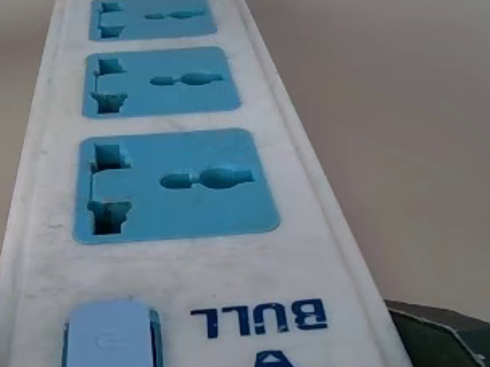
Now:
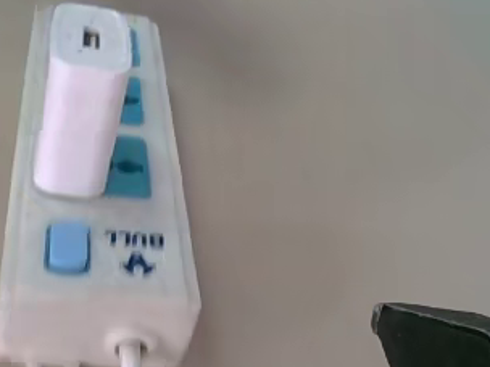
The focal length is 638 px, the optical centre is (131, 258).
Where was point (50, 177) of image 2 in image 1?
moved
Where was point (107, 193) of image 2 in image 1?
moved
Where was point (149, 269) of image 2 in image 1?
moved
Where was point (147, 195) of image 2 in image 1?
moved
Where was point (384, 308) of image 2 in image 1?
on the gripper
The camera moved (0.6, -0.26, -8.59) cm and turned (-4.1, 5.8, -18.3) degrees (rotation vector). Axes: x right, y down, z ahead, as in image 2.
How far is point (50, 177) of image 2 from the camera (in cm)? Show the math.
In image 1: it moved, so can't triangulate
Depth ≈ 19.0 cm
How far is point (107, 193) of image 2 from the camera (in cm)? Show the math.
In image 1: it moved, so can't triangulate
Depth ≈ 20.1 cm
